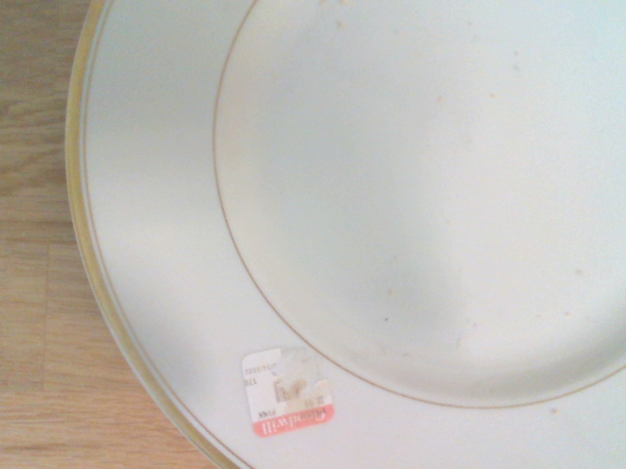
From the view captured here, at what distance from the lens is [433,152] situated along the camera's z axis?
20.0 centimetres

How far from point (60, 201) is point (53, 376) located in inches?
2.29

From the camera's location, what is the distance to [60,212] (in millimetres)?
200

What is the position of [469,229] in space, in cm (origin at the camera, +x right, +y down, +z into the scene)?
(5.2, 0.0, 19.9)

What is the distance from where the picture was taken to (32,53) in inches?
7.92

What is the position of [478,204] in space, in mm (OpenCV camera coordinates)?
(55, -8, 200)

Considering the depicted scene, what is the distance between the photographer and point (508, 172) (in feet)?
0.656

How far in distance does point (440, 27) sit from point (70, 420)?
17.9 cm

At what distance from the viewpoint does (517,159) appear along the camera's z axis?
20.0 cm

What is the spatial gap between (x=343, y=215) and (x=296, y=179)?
2.0 centimetres

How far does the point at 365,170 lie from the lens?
0.199 m

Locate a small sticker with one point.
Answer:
(289, 394)

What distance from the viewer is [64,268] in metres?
0.200

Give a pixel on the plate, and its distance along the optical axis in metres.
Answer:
(411,195), 0.199 metres

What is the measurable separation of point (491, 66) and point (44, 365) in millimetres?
179

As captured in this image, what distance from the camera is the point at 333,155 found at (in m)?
0.199
